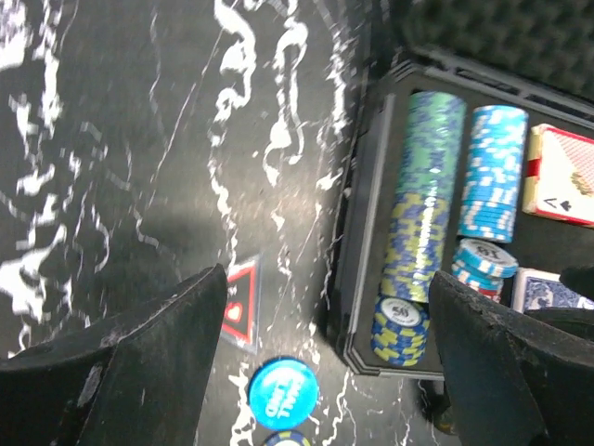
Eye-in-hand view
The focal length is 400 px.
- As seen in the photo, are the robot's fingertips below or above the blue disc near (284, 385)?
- above
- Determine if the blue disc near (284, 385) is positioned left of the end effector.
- yes
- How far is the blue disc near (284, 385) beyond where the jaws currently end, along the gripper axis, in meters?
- roughly 0.014 meters
